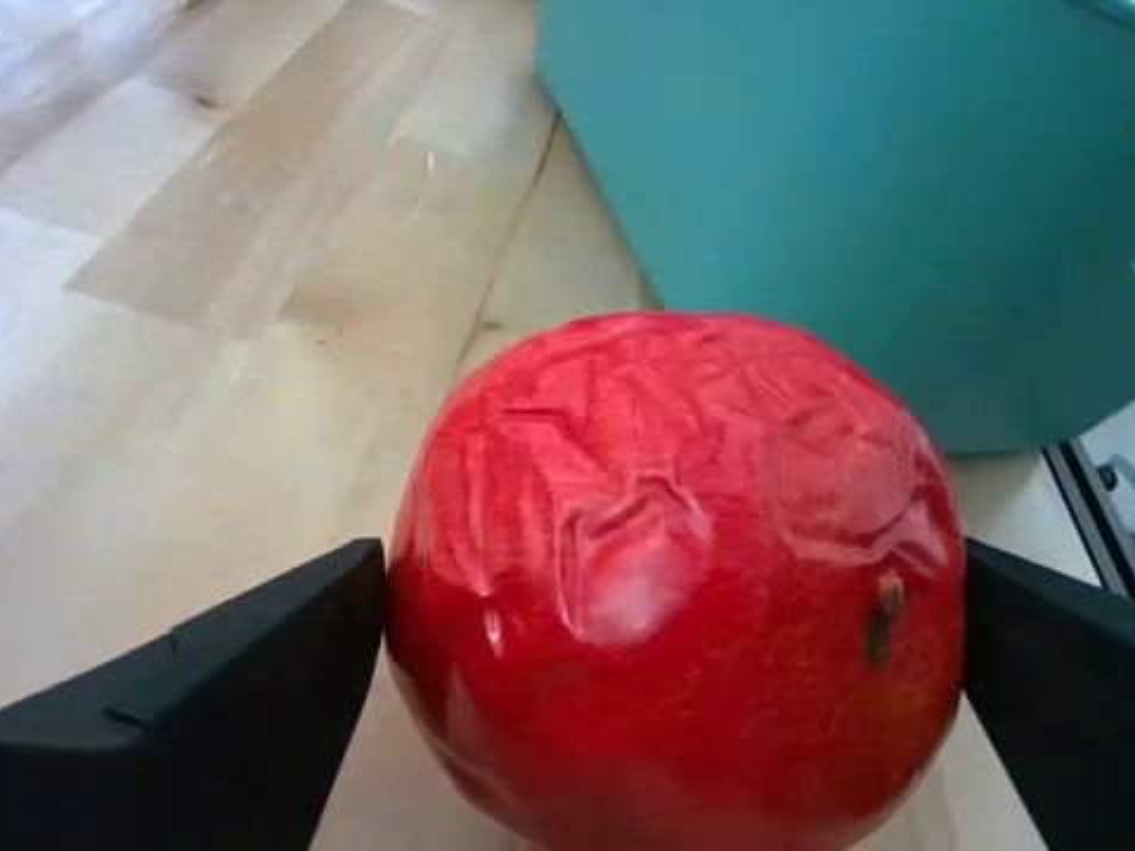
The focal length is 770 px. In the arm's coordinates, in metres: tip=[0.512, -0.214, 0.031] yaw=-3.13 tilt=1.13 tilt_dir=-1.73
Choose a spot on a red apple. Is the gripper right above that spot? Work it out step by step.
Red apple: at (677, 580)
Where the gripper would land: (666, 566)
Error right in the image ≈ -0.011 m
Error up in the image ≈ -0.020 m
Image right, in the arm's axes = (cos(yaw), sin(yaw)) = (cos(-3.13), sin(-3.13)) = (-1.000, -0.012)
Image up, in the arm's axes = (-sin(yaw), cos(yaw)) = (0.012, -1.000)
Move = error right × image right + error up × image up = -0.011 × (-1.000, -0.012) + (-0.020) × (0.012, -1.000) = (0.011, 0.020) m
Target = tip + move = (0.512, -0.214) + (0.011, 0.020) = (0.523, -0.194) m
Length of the move = √(0.011² + 0.020²) = 0.023 m
Lined up (within 0.02 m)? 0.023 ≥ 0.02, so no
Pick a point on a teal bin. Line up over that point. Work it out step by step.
Teal bin: at (944, 192)
Where the gripper would land: (666, 566)
Error right in the image ≈ 0.044 m
Error up in the image ≈ 0.065 m
Image right, in the arm's axes = (cos(yaw), sin(yaw)) = (cos(-3.13), sin(-3.13)) = (-1.000, -0.012)
Image up, in the arm's axes = (-sin(yaw), cos(yaw)) = (0.012, -1.000)
Move = error right × image right + error up × image up = 0.044 × (-1.000, -0.012) + 0.065 × (0.012, -1.000) = (-0.043, -0.066) m
Target = tip + move = (0.512, -0.214) + (-0.043, -0.066) = (0.469, -0.280) m
Length of the move = √((-0.043)² + (-0.066)²) = 0.079 m
Already lined up (within 0.02 m)? 0.079 ≥ 0.02, so no
